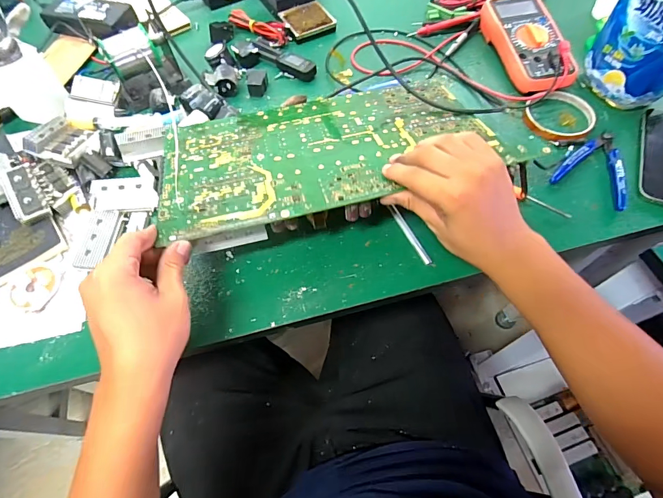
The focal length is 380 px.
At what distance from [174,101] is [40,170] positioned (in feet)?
0.574

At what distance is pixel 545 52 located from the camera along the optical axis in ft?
1.636

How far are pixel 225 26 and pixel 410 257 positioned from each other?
0.460m

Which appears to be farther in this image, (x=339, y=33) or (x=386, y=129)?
(x=339, y=33)

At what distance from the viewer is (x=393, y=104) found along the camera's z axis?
0.451 m

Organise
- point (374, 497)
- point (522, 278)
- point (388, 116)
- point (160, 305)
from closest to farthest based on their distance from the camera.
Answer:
point (160, 305)
point (522, 278)
point (374, 497)
point (388, 116)

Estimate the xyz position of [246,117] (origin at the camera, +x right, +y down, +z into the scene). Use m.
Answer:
(-0.103, -0.158, 0.455)

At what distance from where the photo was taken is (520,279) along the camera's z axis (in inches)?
12.92

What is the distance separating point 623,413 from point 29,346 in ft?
1.706

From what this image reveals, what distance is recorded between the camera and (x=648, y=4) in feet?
1.367

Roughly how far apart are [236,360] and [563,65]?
59.9 cm

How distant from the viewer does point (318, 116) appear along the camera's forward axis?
17.41 inches

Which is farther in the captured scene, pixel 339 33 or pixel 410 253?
pixel 339 33

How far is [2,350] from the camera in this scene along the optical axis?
0.353 m

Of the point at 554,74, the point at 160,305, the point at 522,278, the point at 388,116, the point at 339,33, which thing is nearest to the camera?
the point at 160,305

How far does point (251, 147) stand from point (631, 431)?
42.7 centimetres

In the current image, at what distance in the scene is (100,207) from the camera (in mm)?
421

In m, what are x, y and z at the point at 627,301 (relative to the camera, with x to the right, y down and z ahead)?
(0.377, 0.068, 0.482)

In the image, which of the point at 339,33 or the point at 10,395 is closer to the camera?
the point at 10,395

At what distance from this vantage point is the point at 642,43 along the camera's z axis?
0.430 m

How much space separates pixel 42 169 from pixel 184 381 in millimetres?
325

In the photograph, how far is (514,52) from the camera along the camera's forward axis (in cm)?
50.6

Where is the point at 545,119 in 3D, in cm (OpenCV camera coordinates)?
(27.9, -16.9, 49.3)
